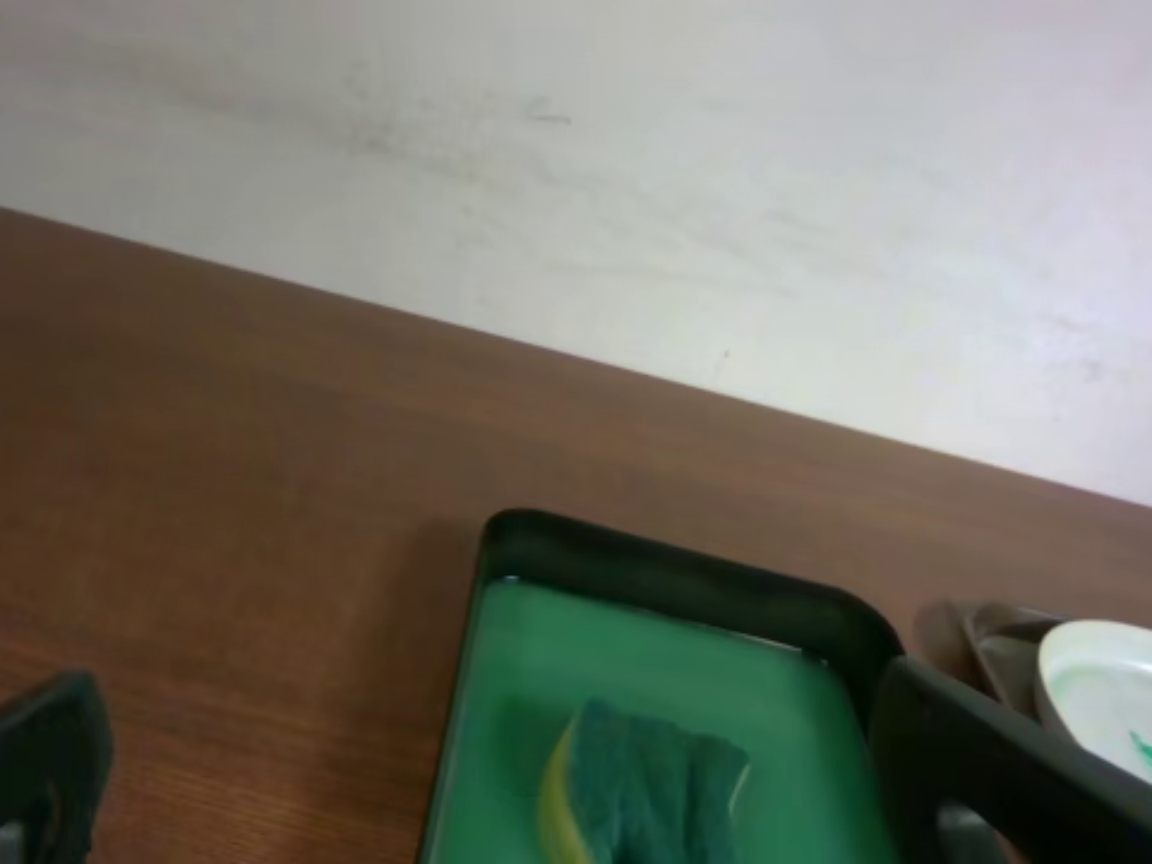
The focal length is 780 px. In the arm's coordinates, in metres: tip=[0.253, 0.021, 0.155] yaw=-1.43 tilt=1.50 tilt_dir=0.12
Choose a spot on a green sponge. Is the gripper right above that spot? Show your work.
Green sponge: at (642, 781)
Going straight down, the gripper lands: below the picture
Error right in the picture ≈ 0.083 m
Error up in the picture ≈ 0.099 m
Picture right, in the arm's axes = (cos(yaw), sin(yaw)) = (cos(-1.43), sin(-1.43)) = (0.140, -0.990)
Picture up, in the arm's axes = (-sin(yaw), cos(yaw)) = (0.990, 0.140)
Move = error right × picture right + error up × picture up = 0.083 × (0.140, -0.990) + 0.099 × (0.990, 0.140) = (0.110, -0.068) m
New position = tip + move = (0.253, 0.021) + (0.110, -0.068) = (0.363, -0.047) m
Length of the move = √(0.110² + (-0.068)²) = 0.129 m
Lined up (within 0.02 m)? 0.129 ≥ 0.02, so no
